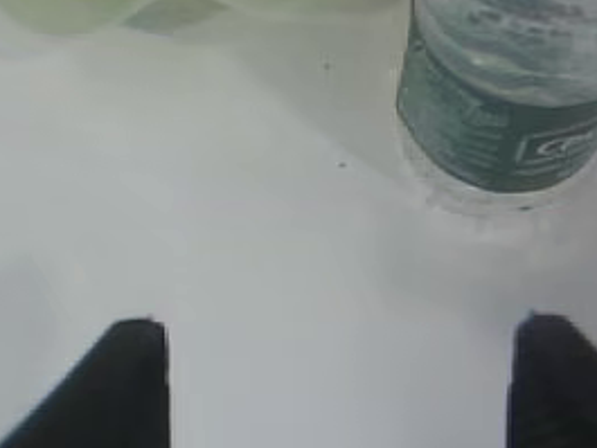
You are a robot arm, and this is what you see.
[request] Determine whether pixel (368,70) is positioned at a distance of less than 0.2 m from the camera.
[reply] no
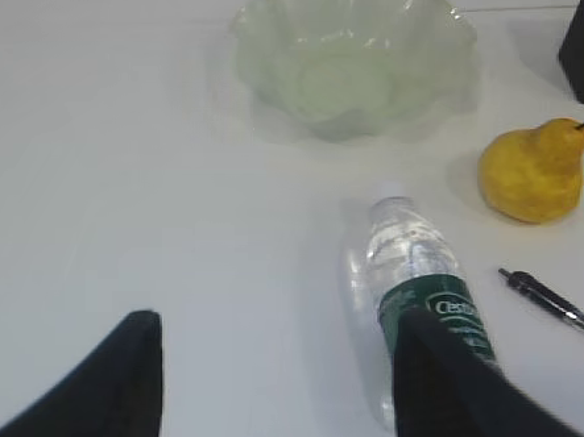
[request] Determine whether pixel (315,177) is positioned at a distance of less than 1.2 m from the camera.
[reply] yes
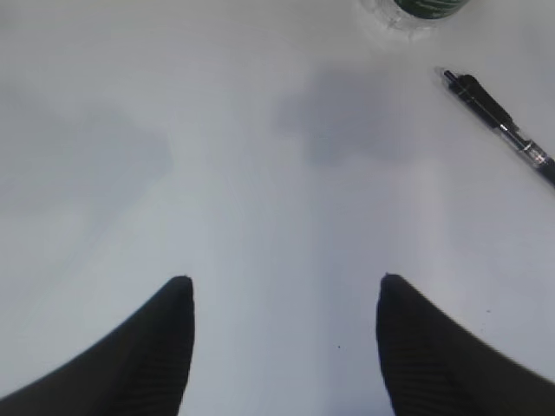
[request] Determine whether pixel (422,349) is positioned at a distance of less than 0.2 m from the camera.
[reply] yes
